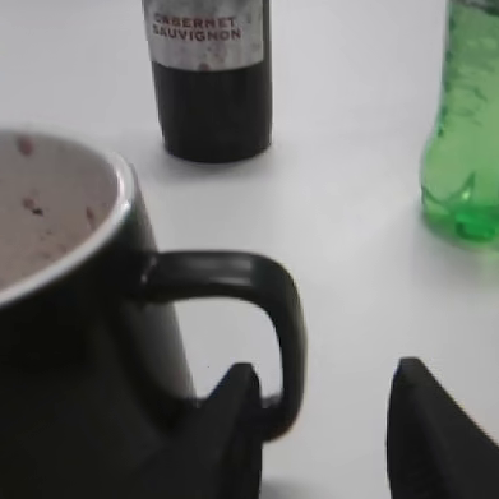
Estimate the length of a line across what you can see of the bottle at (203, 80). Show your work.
Actual span: about 5.6 cm
Edges: (155, 82), (271, 78)
Span in pixels = sqrt((271 - 155)^2 + (82 - 78)^2) = 116 px
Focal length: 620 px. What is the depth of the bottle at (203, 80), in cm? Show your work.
Depth = focal length * actual span / span in pixels = 620 * 5.6 / 116 = 29.9 cm
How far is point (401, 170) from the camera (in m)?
0.322
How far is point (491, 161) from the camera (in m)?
0.249
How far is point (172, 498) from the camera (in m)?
0.076
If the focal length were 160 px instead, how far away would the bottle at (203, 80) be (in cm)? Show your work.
Depth = focal length * actual span / span in pixels = 160 * 5.6 / 116 = 7.7 cm
